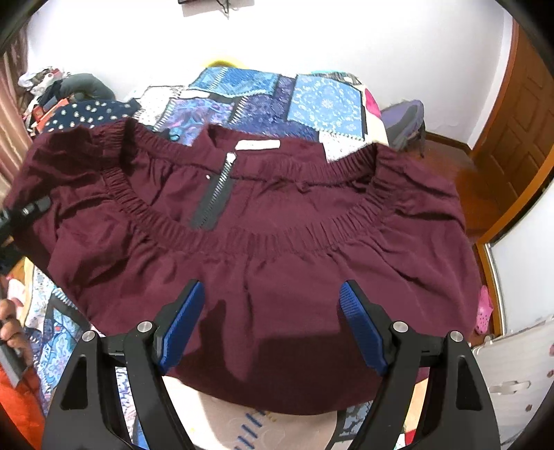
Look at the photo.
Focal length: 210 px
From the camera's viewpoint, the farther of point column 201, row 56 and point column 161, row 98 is point column 201, row 56.
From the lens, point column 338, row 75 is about 52 cm away.
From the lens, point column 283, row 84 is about 49 cm away.
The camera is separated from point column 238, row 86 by 51 cm.
